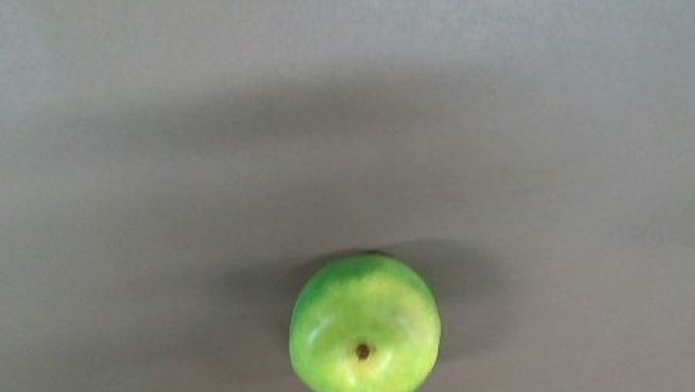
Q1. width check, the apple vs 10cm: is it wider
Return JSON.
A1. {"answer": false}

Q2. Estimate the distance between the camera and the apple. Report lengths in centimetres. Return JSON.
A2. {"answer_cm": 30}

